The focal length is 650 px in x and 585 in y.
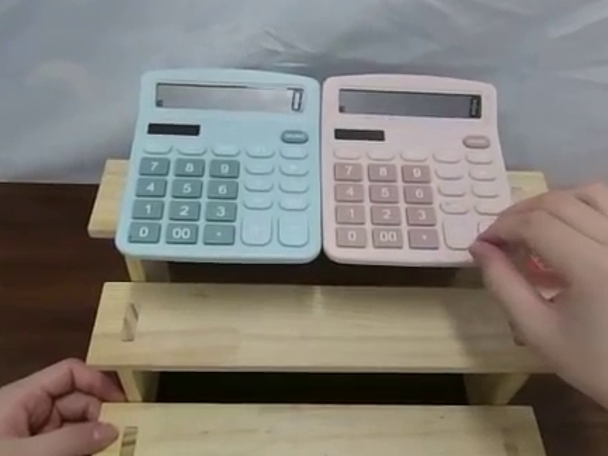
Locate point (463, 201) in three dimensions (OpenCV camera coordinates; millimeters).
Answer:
(99, -18, 403)

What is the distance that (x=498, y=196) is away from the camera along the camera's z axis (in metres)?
0.407

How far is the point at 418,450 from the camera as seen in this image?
1.405ft

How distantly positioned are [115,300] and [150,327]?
0.033 meters

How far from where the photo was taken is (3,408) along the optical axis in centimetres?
40.7

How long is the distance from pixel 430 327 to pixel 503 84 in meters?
0.230

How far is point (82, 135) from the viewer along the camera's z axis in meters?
0.617

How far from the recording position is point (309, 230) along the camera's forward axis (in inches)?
15.20

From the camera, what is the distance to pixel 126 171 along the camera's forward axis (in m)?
0.408

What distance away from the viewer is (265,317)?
16.67 inches

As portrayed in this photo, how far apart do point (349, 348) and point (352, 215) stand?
0.316 ft

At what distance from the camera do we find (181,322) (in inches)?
16.48

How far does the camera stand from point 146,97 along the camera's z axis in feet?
1.394

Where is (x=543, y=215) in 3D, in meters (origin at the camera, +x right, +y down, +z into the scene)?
(0.123, -0.007, 0.332)

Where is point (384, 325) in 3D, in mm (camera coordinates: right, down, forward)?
(53, 72, 429)
